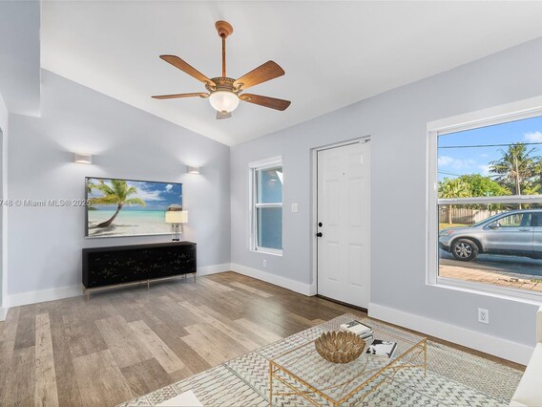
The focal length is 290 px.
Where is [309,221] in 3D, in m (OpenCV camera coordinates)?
(0.56, 0.26, 4.18)

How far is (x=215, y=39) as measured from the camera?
9.51 feet

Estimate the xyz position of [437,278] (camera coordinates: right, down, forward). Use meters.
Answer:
(1.66, 0.75, 2.88)

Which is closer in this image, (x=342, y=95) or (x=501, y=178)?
(x=501, y=178)

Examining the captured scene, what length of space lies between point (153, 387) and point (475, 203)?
10.1 ft

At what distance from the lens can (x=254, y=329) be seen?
3.02 m

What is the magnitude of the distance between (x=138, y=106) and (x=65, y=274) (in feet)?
9.06

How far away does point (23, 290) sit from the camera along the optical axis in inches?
153

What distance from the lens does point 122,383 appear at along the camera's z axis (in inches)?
83.1

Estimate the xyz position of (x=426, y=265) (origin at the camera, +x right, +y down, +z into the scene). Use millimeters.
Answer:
(1538, 611, 2869)

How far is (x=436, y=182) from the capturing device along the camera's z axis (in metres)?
2.88

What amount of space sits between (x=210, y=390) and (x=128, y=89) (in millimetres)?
4037

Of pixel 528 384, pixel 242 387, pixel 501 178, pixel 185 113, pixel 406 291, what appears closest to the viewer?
pixel 528 384

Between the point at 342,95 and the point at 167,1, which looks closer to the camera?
the point at 167,1

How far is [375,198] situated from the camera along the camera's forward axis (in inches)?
130

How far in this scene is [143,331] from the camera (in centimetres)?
300

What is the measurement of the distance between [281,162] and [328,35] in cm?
244

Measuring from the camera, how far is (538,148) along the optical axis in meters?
2.32

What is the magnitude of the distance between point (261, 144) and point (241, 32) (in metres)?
2.42

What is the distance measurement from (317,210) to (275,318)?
5.32 feet

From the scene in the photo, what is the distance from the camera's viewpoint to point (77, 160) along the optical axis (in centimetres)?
413

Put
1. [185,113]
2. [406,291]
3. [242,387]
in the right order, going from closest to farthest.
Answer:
[242,387]
[406,291]
[185,113]
